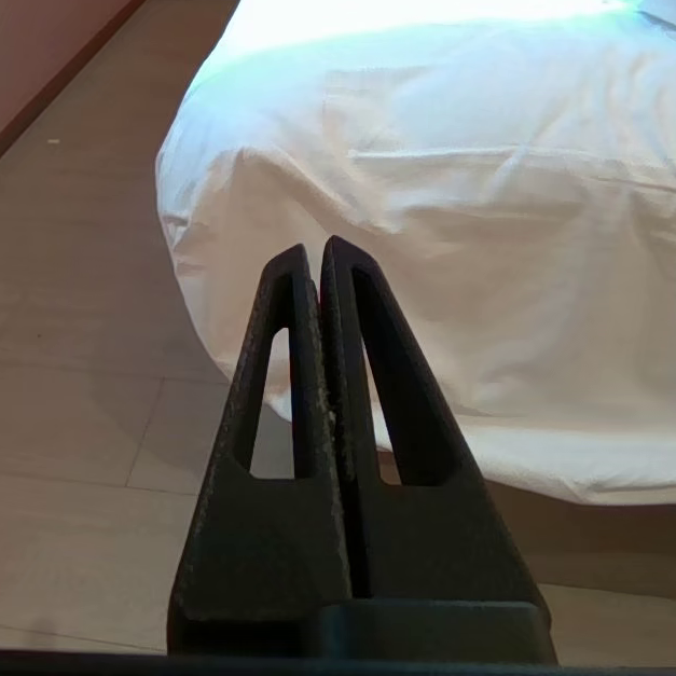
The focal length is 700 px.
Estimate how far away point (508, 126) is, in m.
0.459
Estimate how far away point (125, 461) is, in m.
0.888
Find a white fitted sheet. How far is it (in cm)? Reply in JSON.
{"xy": [638, 203], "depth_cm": 44.3}
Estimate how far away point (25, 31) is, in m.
1.559
